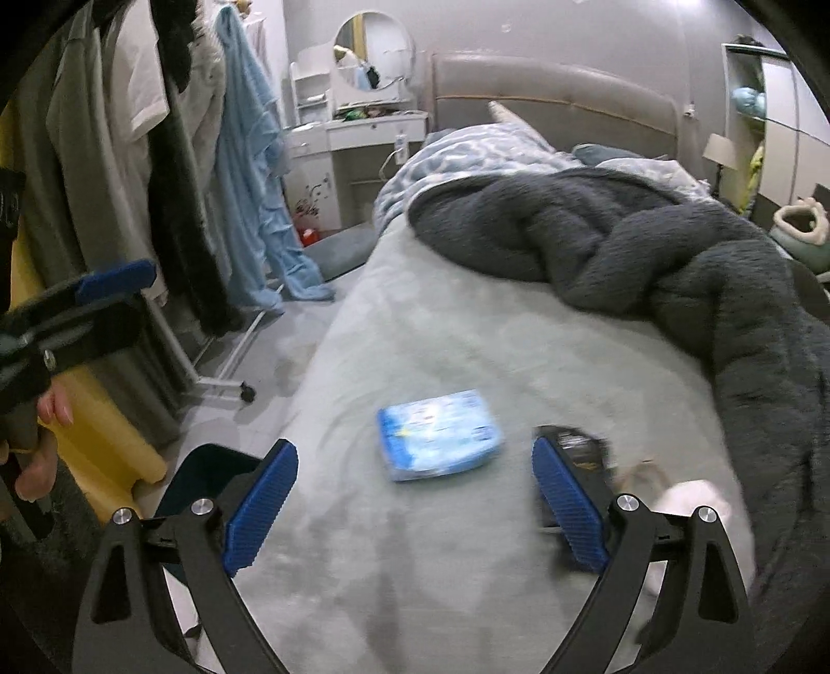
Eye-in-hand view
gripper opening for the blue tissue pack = 0.08 m
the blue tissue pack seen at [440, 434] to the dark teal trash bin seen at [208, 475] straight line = 0.44 m
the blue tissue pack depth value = 0.20 m
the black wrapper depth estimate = 0.19 m
